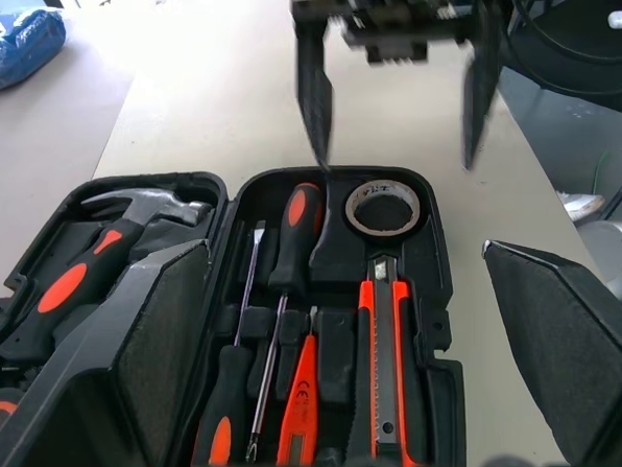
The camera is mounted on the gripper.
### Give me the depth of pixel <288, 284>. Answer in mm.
247

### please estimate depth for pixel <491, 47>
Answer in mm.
199

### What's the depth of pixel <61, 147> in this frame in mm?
439

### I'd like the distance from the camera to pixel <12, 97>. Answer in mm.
532

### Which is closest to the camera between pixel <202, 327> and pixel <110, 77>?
pixel <202, 327>

